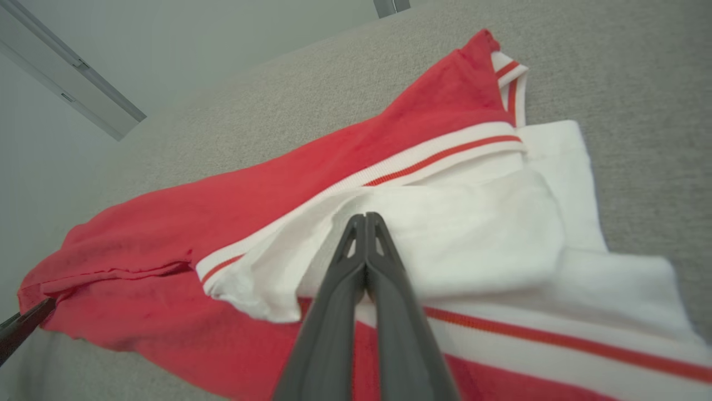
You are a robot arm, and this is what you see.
Input: I want to know how far pixel x=192, y=167 is from the camera. Use centimetres. A rough figure will do.
Output: 27cm
Input: Give me the range from the camera to pixel x=319, y=33. Use centimetres. A rough figure will do.
Output: 67cm
Input: Work out how far pixel x=193, y=211 is from the camera's viewpoint. Use centimetres. A rough figure will do.
Output: 17cm
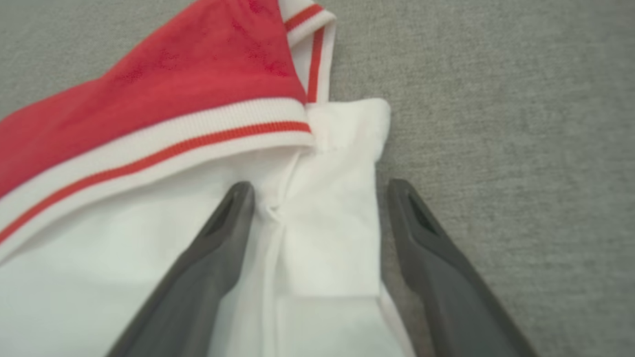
Input: I want to know how far pixel x=2, y=217 is from the camera. Use centimetres. A rough figure will do.
Output: 9cm
Input: Give me the range from the camera to pixel x=239, y=105. Use centimetres. A rough figure will do.
Output: 10cm
Input: Work out how far pixel x=40, y=59 is from the camera's viewpoint. Use centimetres. A rough figure will do.
Output: 18cm
